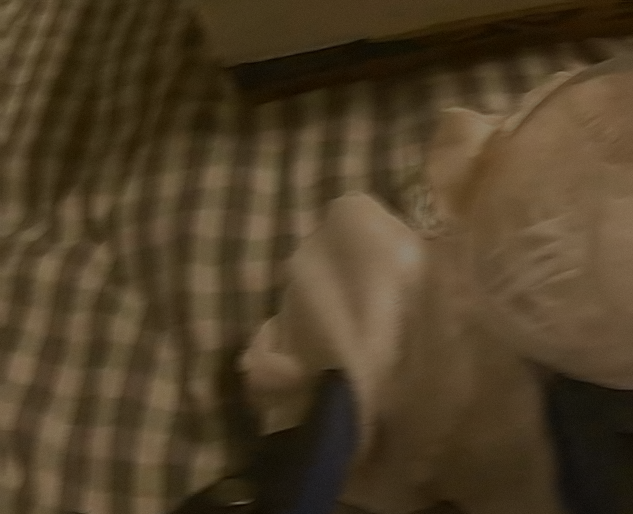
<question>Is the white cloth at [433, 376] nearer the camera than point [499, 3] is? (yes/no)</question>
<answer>Yes.</answer>
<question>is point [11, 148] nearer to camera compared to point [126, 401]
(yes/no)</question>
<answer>No.</answer>
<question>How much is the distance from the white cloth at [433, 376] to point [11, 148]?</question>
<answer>About 0.225m.</answer>
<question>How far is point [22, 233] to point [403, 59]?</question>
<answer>About 0.172m.</answer>
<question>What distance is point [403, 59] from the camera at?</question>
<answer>About 0.206m.</answer>
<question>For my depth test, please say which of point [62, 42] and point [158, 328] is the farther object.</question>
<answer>Point [62, 42].</answer>
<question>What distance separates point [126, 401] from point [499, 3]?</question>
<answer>About 0.188m.</answer>
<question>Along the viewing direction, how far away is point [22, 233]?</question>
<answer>About 0.216m.</answer>
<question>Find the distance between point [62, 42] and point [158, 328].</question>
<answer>About 0.183m.</answer>
